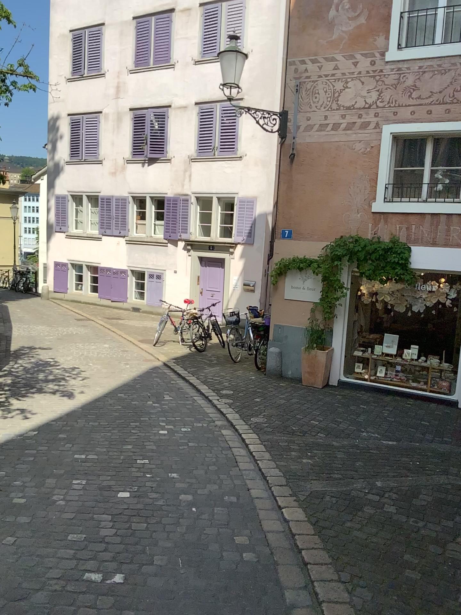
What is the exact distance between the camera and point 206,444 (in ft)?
16.3

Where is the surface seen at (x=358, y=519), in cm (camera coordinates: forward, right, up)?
(347, 86, -145)

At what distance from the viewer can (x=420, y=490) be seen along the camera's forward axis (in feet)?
13.1

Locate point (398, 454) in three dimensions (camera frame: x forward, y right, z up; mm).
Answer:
(4840, 1586, -1407)

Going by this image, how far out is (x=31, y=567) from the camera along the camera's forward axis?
262cm

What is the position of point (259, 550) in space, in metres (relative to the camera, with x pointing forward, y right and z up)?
(3.01, 0.16, -1.44)

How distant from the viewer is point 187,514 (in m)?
3.42

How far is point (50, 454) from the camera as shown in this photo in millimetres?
4355

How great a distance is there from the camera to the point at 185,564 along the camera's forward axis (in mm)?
2779

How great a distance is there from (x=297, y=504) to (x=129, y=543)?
4.22 ft

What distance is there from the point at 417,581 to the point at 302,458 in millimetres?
1943

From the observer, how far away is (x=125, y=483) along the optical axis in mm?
3859

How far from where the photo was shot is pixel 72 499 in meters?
3.48

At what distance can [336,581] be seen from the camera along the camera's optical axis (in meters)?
2.69
